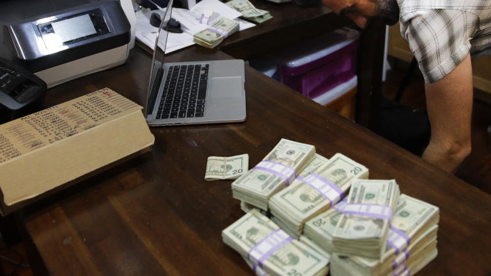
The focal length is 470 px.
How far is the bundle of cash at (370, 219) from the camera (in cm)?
71.8
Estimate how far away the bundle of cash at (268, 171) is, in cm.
87.5
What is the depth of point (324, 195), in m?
0.82
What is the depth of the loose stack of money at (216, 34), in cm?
162.1
